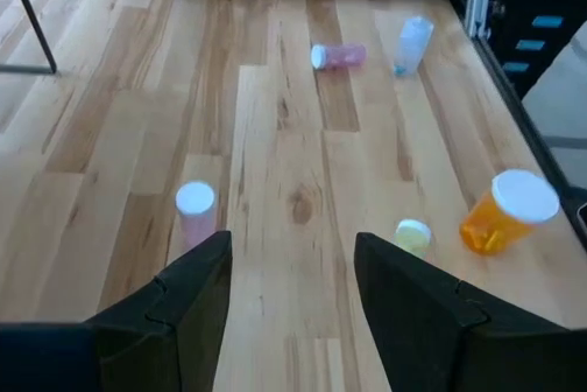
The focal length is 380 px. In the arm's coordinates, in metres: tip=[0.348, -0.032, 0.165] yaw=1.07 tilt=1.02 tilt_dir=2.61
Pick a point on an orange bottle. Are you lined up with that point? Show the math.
Orange bottle: at (507, 211)
Where the gripper would land, going straight down: (266, 381)
Error right in the picture: about 0.170 m
Error up in the picture: about 0.101 m
Picture right, in the arm's axes = (cos(yaw), sin(yaw)) = (cos(1.07), sin(1.07)) = (0.480, 0.877)
Picture up, in the arm's axes = (-sin(yaw), cos(yaw)) = (-0.877, 0.480)
Move = error right * picture right + error up * picture up = 0.170 * (0.480, 0.877) + 0.101 * (-0.877, 0.480) = (-0.007, 0.198) m
Target = tip + move = (0.348, -0.032) + (-0.007, 0.198) = (0.341, 0.166) m
Distance to move = sqrt((-0.007)^2 + 0.198^2) = 0.198 m
Lined up (within 0.02 m)? 0.198 >= 0.02, so no
